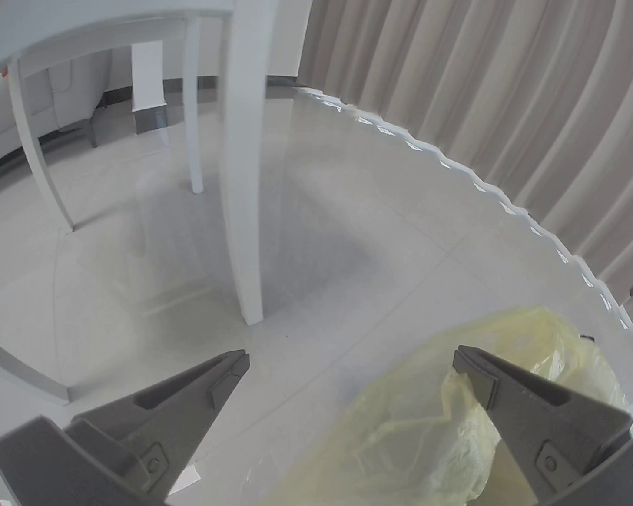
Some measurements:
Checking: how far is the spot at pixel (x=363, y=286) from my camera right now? 43 cm
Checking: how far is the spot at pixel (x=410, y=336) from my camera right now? 36 cm
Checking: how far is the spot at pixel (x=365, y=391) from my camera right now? 30 cm
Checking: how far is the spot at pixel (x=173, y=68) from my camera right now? 105 cm
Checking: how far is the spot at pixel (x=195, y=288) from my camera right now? 36 cm
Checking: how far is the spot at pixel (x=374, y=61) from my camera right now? 107 cm
